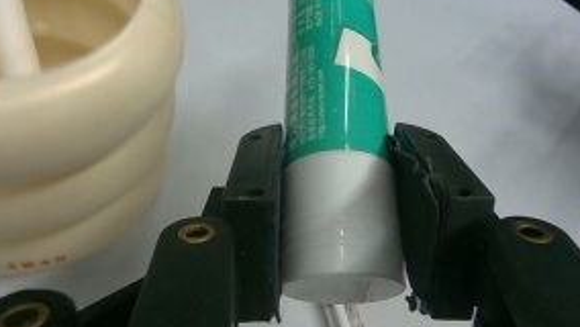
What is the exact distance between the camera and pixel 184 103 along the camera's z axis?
23.0 cm

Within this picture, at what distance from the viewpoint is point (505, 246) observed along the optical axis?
0.07 m

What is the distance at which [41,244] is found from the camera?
0.15m

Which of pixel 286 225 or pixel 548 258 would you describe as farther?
pixel 286 225

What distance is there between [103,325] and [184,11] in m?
0.23

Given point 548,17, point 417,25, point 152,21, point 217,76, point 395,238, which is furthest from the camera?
point 548,17

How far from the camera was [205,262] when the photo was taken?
0.07 m

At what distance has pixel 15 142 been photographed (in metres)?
0.10

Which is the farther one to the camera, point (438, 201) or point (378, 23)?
point (378, 23)

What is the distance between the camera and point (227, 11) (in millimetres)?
276

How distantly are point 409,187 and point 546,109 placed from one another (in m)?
0.30

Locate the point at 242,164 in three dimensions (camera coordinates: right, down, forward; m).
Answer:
(-0.009, 0.000, 0.087)

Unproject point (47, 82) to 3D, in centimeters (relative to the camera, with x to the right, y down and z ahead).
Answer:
(-5.5, -1.9, 10.1)

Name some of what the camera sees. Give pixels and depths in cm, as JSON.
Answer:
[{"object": "green-and-white glue stick", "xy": [335, 107], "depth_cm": 9.6}]

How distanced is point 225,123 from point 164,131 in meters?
0.07

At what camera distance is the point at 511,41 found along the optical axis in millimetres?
361

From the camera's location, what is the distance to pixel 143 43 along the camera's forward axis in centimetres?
11.7

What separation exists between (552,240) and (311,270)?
4.0 centimetres
